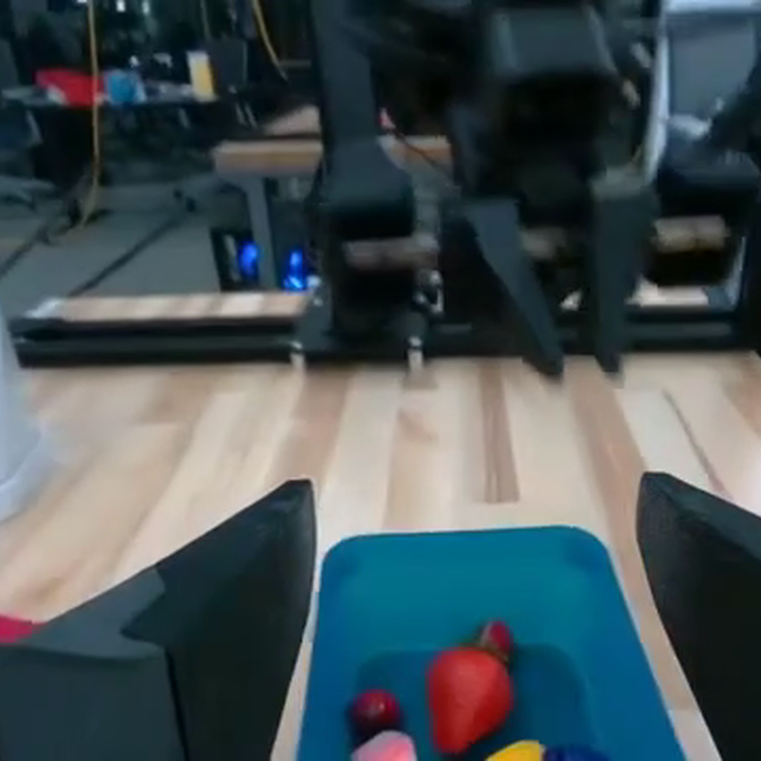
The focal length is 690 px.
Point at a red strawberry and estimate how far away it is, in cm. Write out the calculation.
Position in the image: (468, 673)
Endpoints: (428, 700), (512, 700)
Size in pixels = 512 - 428 = 84 px
Actual size ~ 3.6 cm
Distance = focal length * actual size / size in pixels = 690 * 3.6 / 84 = 29.6 cm
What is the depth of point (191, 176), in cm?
436.3
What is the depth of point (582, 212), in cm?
28.9
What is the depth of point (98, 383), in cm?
63.2
